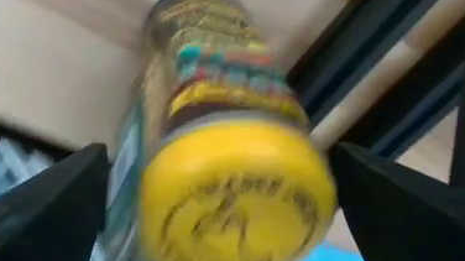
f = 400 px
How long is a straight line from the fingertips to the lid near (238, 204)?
Estimated at 2.7 centimeters.
